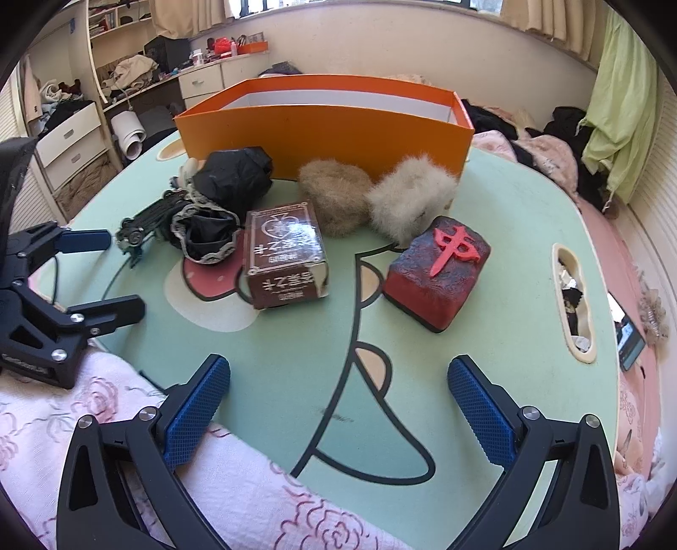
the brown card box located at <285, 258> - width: 4 centimetres.
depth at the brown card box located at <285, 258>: 12 centimetres.
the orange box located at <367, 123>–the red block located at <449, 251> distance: 9 centimetres.
